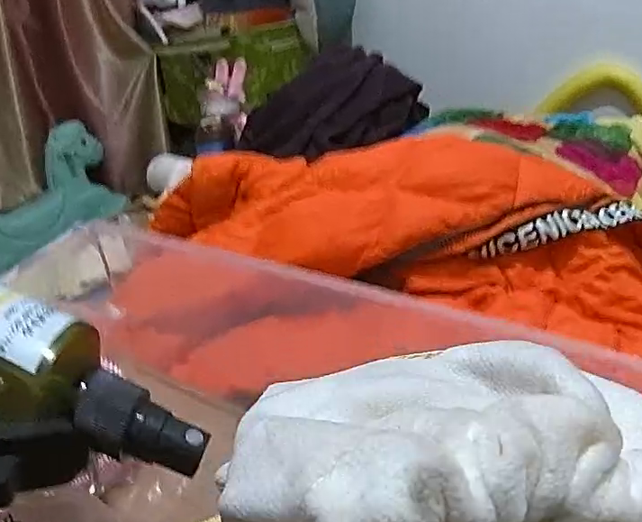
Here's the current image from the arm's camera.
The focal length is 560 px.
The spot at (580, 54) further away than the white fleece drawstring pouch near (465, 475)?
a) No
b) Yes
b
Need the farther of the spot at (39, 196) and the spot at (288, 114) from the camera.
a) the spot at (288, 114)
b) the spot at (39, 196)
b
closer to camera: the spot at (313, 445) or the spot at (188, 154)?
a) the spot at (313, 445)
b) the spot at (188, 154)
a
